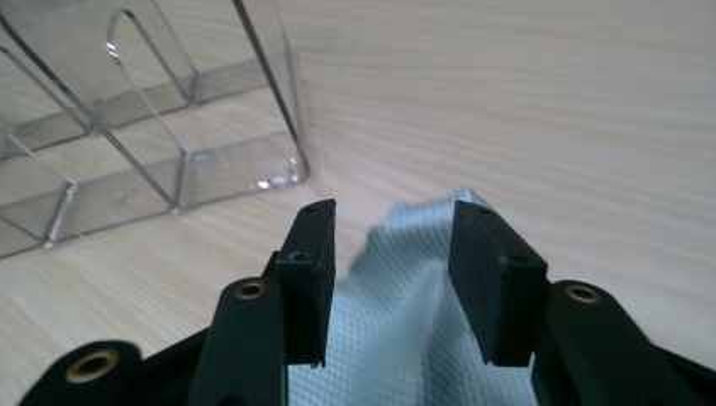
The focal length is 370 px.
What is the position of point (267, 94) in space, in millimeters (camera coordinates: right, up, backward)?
(-67, 80, -270)

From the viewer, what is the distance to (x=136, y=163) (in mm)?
250

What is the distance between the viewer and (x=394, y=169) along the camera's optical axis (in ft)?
0.680

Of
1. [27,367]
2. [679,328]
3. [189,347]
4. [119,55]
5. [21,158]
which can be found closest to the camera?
[189,347]

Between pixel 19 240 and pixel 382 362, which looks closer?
pixel 382 362

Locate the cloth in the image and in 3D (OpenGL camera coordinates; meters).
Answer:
(397, 347), at (0.016, -0.057, -0.146)

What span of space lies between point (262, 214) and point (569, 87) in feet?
0.645

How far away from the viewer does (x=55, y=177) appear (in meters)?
0.257

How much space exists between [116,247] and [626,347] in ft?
0.779

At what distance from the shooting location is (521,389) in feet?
0.393

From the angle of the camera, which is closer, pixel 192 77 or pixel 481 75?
pixel 481 75

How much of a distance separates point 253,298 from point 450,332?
0.340 ft

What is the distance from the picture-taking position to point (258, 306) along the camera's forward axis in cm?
6.3

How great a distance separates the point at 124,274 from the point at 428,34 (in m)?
0.257

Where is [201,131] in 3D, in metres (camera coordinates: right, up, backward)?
(-0.110, 0.050, -0.258)

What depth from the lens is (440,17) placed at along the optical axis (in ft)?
0.947

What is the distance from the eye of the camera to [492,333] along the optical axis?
7.4cm

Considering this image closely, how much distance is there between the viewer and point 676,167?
17.7 centimetres
